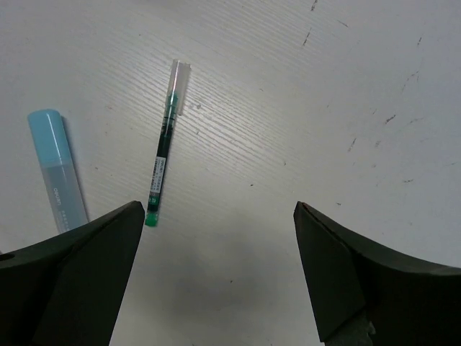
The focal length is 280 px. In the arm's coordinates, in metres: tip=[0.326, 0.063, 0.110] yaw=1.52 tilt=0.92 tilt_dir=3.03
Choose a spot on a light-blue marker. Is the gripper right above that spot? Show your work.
Light-blue marker: pixel (45, 122)
Spot straight below the gripper: (214, 199)
Error right in the image ≈ -0.134 m
Error up in the image ≈ 0.060 m
Image right, in the arm's axes = (cos(yaw), sin(yaw)) = (cos(1.52), sin(1.52)) = (0.051, 0.999)
Image up, in the arm's axes = (-sin(yaw), cos(yaw)) = (-0.999, 0.051)
Move = error right × image right + error up × image up = -0.134 × (0.051, 0.999) + 0.060 × (-0.999, 0.051) = (-0.067, -0.131) m
Goal = tip + move = (0.326, 0.063) + (-0.067, -0.131) = (0.259, -0.068) m
Length of the move = √((-0.067)² + (-0.131)²) = 0.147 m
Lined up (within 0.02 m)? 0.147 ≥ 0.02, so no
